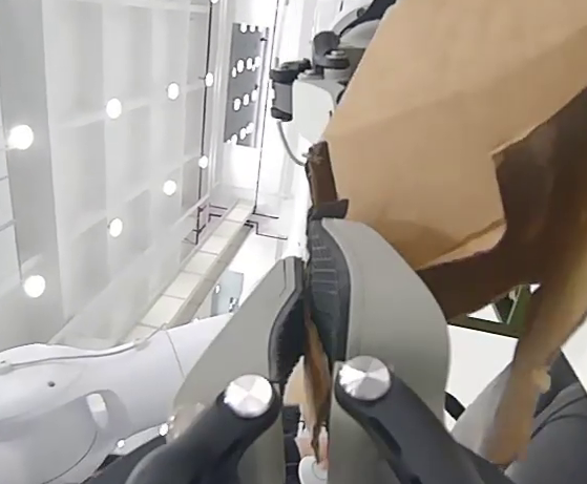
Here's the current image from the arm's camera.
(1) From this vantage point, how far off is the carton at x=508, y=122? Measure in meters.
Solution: 0.113 meters
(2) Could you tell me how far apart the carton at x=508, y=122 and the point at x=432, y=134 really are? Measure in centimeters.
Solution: 1.9 centimeters
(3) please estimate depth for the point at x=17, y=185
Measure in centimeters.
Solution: 441.4 centimeters
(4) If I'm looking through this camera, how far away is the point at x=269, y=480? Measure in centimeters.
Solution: 8.4 centimeters
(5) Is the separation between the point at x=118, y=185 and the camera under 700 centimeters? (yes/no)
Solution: yes
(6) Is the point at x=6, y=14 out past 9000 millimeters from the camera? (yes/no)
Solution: no
